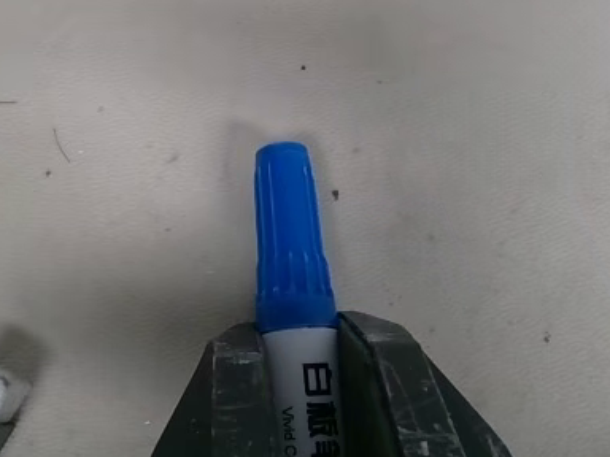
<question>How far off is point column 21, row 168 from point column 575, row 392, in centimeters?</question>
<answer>About 11.6 centimeters.</answer>
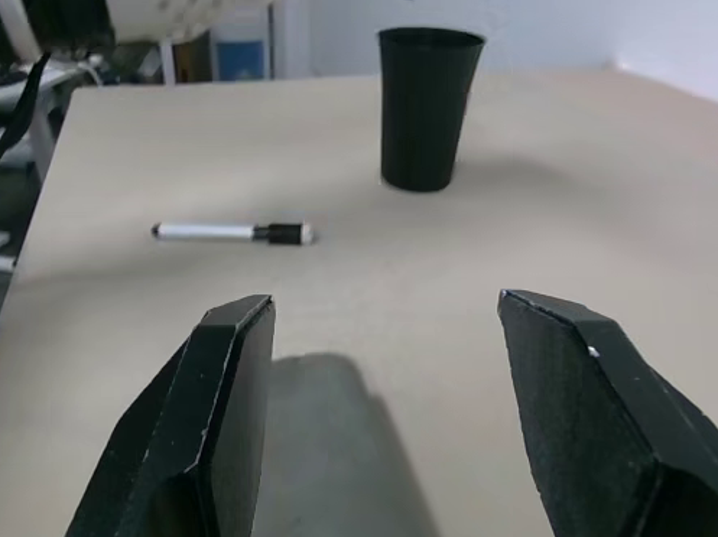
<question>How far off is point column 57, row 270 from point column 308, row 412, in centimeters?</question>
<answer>About 19.7 centimeters.</answer>
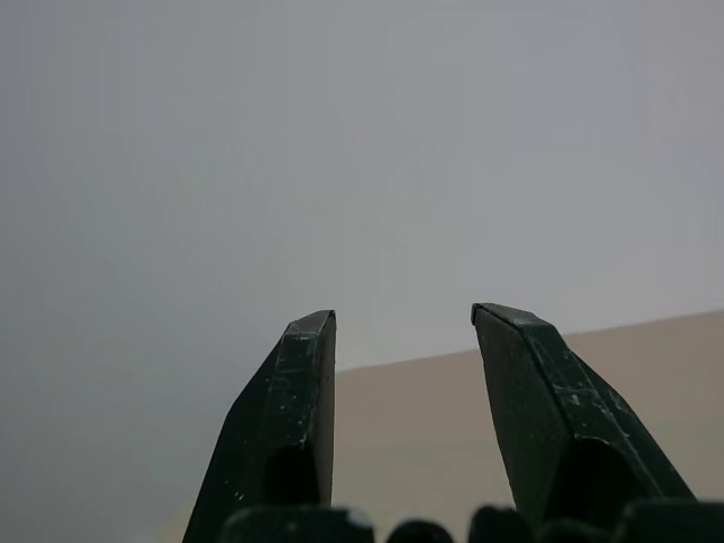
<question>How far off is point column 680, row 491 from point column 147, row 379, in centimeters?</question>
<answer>About 86.6 centimeters.</answer>
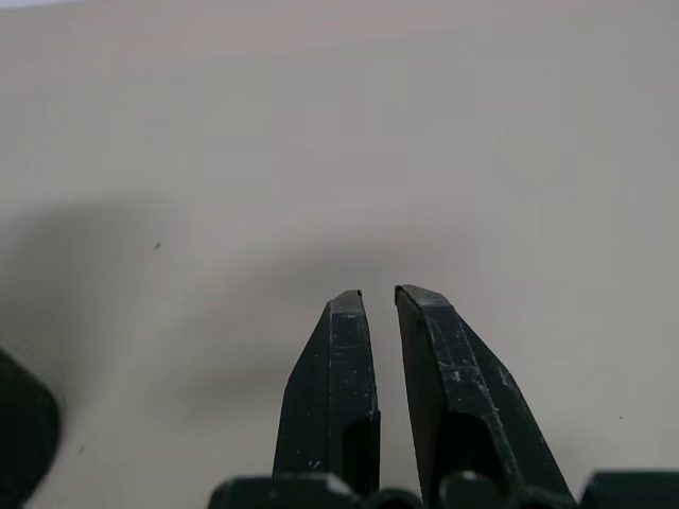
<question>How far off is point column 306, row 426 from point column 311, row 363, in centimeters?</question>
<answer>About 1.2 centimeters.</answer>
